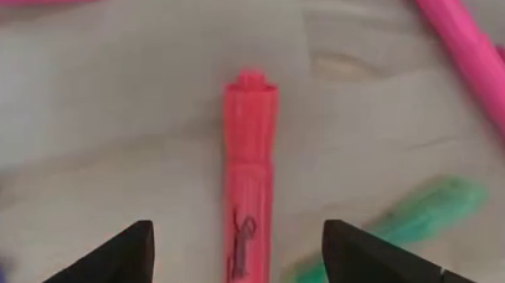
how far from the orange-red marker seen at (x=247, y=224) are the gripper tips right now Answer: About 33 mm.
